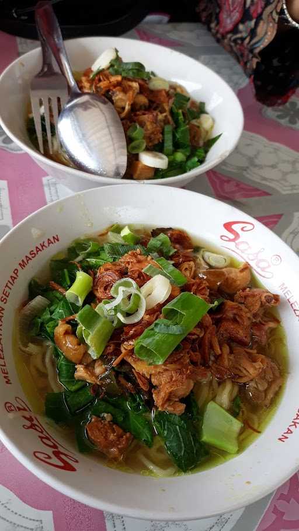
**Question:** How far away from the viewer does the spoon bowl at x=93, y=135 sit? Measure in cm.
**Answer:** Approx. 44.3 centimetres

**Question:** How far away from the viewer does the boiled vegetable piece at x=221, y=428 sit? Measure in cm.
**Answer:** Approx. 33.8 centimetres

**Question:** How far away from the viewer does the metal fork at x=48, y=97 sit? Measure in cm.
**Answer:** Approx. 47.0 centimetres

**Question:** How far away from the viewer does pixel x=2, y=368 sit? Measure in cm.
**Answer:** Approx. 32.0 centimetres

